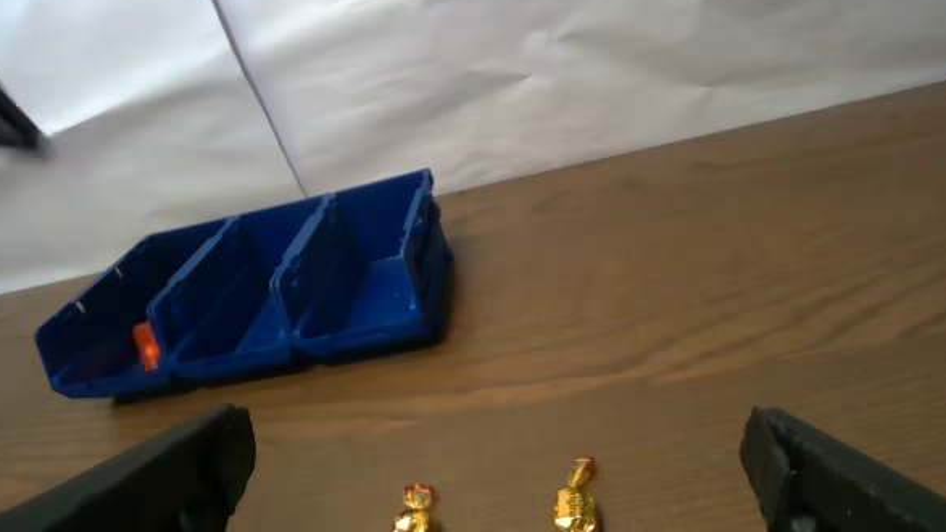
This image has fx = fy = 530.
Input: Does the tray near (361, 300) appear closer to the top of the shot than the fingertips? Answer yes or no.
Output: Yes.
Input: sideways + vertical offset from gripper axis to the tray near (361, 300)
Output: Left by 131 mm / down by 188 mm.
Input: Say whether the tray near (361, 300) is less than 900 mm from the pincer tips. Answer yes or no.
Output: Yes.
